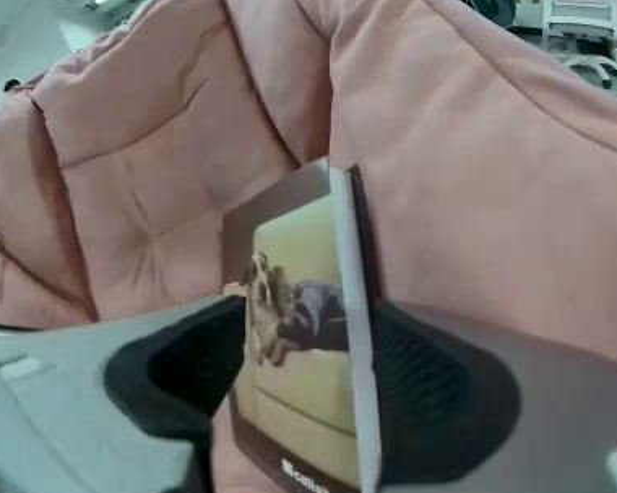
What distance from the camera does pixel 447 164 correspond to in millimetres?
97

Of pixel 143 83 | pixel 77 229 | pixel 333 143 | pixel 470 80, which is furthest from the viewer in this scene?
pixel 77 229

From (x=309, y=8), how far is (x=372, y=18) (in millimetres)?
72

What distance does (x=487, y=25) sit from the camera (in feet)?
0.281

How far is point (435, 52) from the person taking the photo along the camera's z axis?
102mm

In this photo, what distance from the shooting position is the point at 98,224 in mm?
293

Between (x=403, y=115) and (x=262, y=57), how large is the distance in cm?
19.4

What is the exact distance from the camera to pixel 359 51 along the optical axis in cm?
13.2

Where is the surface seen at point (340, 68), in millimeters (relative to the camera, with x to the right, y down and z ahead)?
(25, -130, 149)

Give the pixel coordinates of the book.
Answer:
[301, 323]

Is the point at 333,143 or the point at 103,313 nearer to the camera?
the point at 333,143

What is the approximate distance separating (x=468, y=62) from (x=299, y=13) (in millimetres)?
161

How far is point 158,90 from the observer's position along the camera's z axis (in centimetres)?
24.9

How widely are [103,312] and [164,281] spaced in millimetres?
116

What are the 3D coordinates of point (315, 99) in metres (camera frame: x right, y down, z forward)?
(0.007, -0.135, 0.199)

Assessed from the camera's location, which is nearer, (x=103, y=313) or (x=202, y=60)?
(x=202, y=60)

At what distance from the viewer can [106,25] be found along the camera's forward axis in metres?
2.341

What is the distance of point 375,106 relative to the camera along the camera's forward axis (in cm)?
12.7

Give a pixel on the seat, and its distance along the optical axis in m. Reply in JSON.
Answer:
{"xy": [159, 140], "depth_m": 0.284}
